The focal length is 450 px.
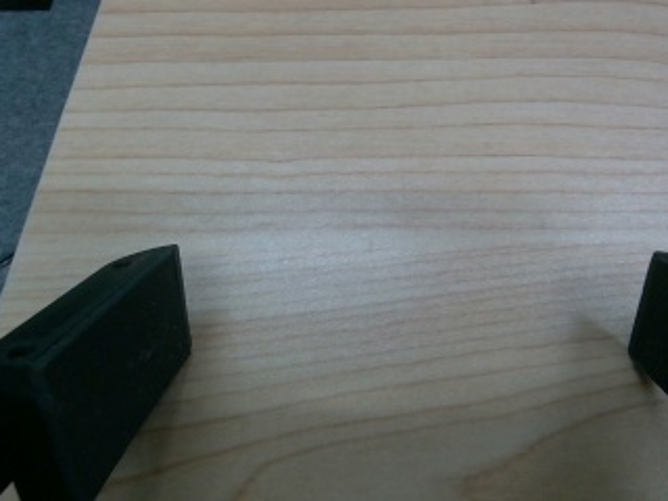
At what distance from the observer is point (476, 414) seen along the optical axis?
0.09 meters

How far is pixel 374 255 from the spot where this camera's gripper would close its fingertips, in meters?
0.01

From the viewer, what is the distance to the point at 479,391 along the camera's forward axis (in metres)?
0.09

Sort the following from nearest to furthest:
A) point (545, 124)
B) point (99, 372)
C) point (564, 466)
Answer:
point (99, 372)
point (564, 466)
point (545, 124)

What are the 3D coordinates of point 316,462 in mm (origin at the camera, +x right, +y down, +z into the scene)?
(-3, 41, 88)

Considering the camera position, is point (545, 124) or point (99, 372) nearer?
point (99, 372)

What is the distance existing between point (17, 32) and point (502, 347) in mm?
1515

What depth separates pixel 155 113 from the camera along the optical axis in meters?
0.13

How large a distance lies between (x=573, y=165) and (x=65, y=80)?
1307 millimetres

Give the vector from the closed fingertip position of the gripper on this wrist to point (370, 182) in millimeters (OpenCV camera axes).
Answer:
(-9, -25, 1)

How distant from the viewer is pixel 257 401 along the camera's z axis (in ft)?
0.31

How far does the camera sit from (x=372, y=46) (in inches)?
5.23

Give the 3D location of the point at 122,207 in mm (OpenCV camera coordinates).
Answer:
(-52, -11, 115)

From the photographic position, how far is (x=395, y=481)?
0.281ft

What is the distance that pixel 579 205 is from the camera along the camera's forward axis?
0.11m

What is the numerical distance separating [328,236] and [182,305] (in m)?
0.04

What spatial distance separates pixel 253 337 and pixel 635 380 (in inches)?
3.19

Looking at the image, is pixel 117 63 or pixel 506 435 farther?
pixel 117 63

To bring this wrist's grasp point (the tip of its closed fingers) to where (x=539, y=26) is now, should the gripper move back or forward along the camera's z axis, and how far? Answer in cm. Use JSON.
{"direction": "forward", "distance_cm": 2.1}

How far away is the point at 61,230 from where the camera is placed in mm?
113

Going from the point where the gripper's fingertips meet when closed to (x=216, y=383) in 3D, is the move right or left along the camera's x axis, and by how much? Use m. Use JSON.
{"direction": "left", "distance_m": 0.042}

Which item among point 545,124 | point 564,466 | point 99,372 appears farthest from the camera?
point 545,124

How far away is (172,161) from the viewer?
0.393 ft

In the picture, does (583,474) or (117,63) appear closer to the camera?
(583,474)

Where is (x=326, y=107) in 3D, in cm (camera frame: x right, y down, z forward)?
(-0.2, -3.9, 12.4)

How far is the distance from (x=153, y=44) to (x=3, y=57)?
135.7 cm

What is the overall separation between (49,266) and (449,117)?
0.10 metres
